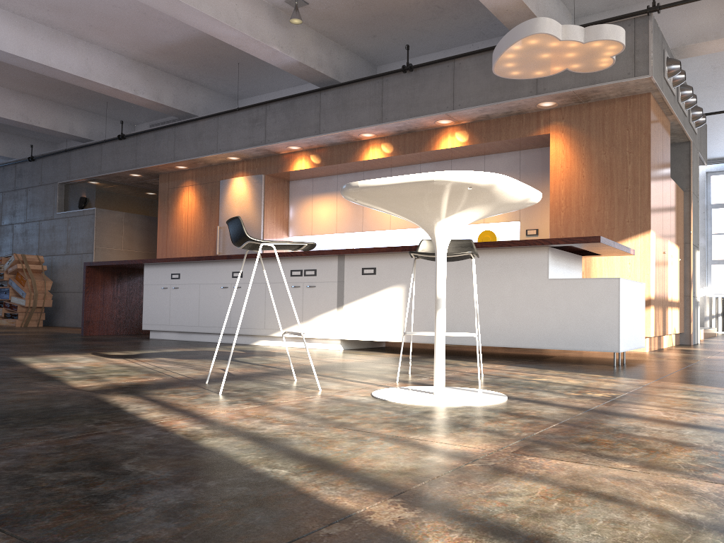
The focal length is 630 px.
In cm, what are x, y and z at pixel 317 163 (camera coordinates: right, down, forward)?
(-103, -175, 902)

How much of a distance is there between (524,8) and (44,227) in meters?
10.0

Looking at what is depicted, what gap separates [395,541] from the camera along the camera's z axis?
1.06 metres

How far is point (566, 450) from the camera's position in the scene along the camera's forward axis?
5.83ft

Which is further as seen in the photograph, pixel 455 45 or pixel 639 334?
pixel 455 45

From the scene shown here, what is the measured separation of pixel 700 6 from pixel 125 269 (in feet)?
25.7

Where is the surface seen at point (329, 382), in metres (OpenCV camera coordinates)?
(-0.32, 0.52, 3.34)

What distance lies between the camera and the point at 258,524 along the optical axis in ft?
3.70

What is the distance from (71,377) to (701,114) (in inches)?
316

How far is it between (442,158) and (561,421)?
255 inches

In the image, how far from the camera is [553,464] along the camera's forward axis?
63.4 inches

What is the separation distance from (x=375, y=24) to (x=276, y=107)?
1.89m

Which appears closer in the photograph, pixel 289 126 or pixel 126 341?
pixel 126 341

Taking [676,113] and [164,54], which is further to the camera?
[164,54]

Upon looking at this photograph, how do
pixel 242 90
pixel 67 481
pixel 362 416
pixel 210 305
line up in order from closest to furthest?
pixel 67 481 < pixel 362 416 < pixel 210 305 < pixel 242 90

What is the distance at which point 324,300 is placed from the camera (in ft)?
20.1

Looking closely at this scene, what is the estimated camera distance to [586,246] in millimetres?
4853

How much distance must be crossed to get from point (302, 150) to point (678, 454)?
8.08m

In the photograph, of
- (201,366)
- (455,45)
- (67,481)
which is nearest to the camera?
(67,481)

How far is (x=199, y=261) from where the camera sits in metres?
7.04

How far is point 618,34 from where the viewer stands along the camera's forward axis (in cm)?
519

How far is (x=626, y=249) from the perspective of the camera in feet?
17.2

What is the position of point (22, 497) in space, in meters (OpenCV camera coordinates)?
(-0.74, 0.43, 1.27)
